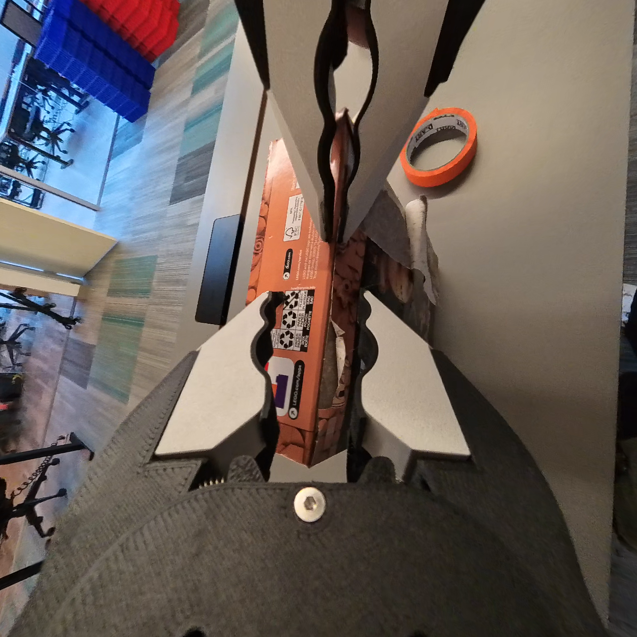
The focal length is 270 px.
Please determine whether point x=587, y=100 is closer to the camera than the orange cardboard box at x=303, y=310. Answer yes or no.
no
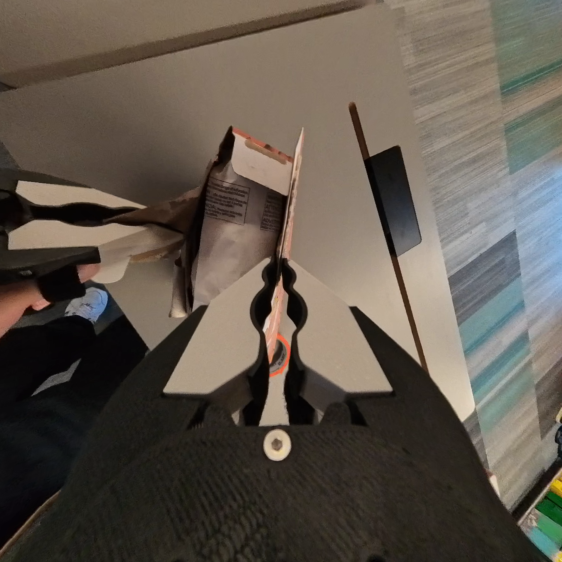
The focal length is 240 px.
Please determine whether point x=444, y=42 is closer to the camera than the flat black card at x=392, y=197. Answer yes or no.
no
